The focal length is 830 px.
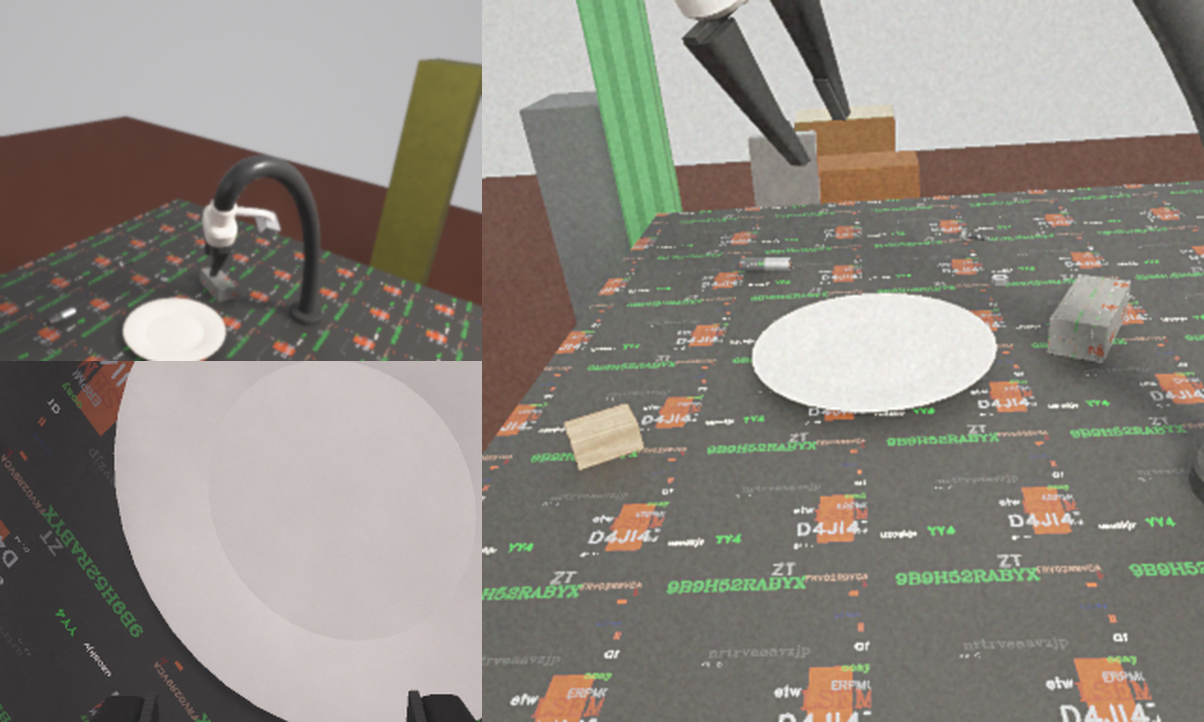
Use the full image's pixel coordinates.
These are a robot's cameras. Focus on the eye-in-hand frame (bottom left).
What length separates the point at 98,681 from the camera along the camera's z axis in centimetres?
52.8

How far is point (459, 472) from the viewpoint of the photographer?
36.3 centimetres

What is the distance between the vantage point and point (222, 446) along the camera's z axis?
1.379 feet

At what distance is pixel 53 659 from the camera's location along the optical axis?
54.2 cm

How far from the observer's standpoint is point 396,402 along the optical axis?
36.7 centimetres

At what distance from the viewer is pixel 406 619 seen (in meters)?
0.40

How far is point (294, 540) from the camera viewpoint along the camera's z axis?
416mm

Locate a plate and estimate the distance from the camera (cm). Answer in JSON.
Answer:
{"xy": [353, 486], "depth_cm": 39.1}

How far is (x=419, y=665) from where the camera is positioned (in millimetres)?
397
